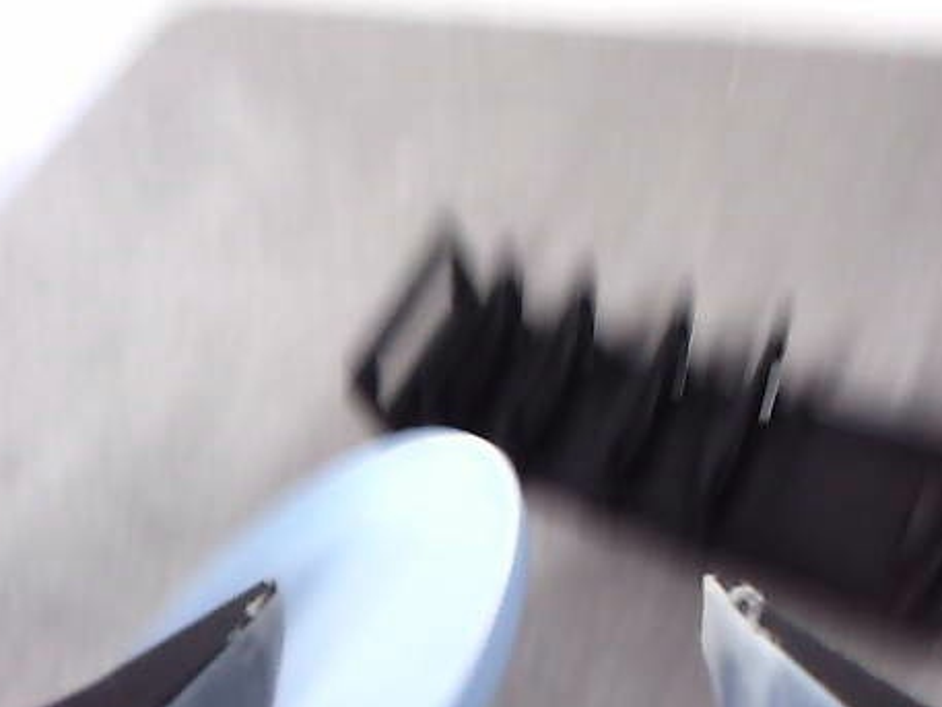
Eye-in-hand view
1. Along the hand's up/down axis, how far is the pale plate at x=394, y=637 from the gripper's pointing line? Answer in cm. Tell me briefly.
Around 13.6 centimeters down, I think.
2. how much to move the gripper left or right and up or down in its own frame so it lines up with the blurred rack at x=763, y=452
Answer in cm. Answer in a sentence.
Shift 14.1 centimeters right and 12.7 centimeters down.
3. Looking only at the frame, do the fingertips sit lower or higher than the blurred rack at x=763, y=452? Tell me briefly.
In the frame, the fingertips appear lower than the blurred rack at x=763, y=452.
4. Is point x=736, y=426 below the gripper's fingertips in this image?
No.
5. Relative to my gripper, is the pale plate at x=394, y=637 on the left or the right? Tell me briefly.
Left, that's it.
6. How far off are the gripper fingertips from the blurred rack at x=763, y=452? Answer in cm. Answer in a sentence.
The gap is 40.5 centimeters.
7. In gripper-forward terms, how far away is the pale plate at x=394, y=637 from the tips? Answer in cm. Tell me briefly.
Around 19.3 centimeters forward.
